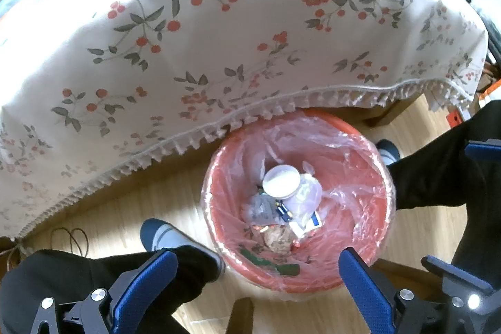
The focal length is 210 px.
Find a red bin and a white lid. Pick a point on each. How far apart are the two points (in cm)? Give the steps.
Red bin: pixel (368, 244), depth ≈ 30.6 cm
White lid: pixel (281, 181), depth ≈ 49.1 cm
Difference in the image plane ≈ 16.7 cm
Depth difference = 49.1 - 30.6 = 18.5 cm
Straight-line distance = sqrt(difference in the image plane^2 + depth difference^2) = sqrt(16.7^2 + 18.5^2) = 24.9 cm
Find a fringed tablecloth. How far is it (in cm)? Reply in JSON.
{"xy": [220, 72], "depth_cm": 18.6}
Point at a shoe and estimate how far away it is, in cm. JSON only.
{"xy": [171, 239], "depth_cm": 52.3}
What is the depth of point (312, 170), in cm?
51.3
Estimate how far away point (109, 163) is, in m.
0.27
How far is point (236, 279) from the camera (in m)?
0.57
